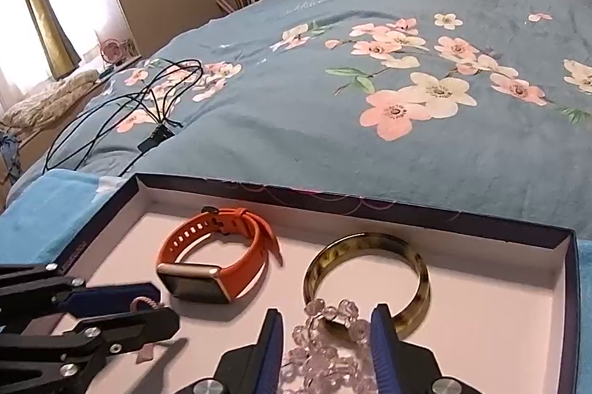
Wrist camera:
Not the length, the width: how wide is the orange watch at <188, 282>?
67 millimetres
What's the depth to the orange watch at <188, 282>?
188 millimetres
